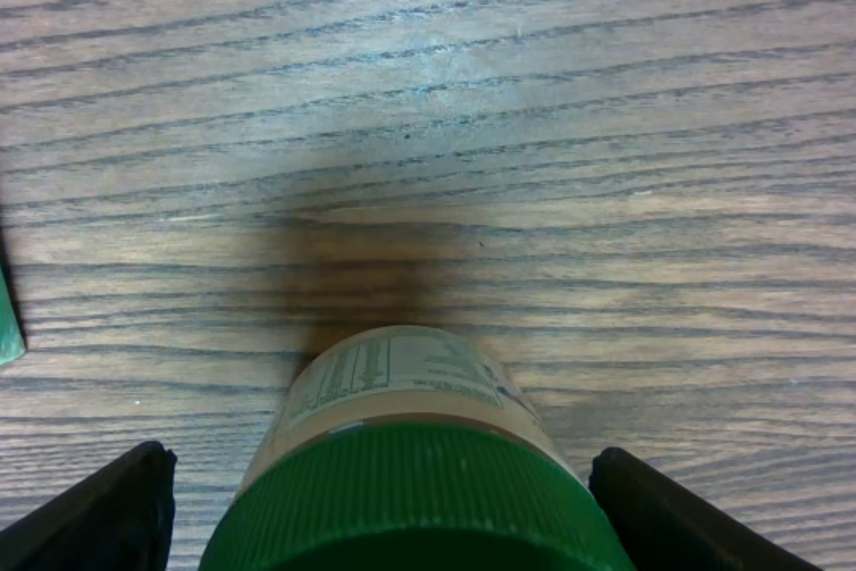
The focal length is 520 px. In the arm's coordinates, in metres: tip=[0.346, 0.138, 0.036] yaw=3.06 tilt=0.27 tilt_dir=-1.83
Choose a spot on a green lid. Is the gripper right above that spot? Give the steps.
Green lid: at (403, 497)
Where the gripper would land: (388, 386)
Error right in the picture: about -0.001 m
Error up in the picture: about 0.015 m, ignoring height (the point only appears below the landing spot because of the viewpoint)
Picture right, in the arm's axes = (cos(yaw), sin(yaw)) = (cos(3.06), sin(3.06)) = (-0.997, 0.082)
Picture up, in the arm's axes = (-sin(yaw), cos(yaw)) = (-0.082, -0.997)
Move = error right * picture right + error up * picture up = -0.001 * (-0.997, 0.082) + 0.015 * (-0.082, -0.997) = (0.000, -0.015) m
Goal = tip + move = (0.346, 0.138) + (0.000, -0.015) = (0.346, 0.123) m
Length of the move = sqrt(0.000^2 + (-0.015)^2) = 0.015 m
Lined up (within 0.02 m)? 0.015 < 0.02, so yes
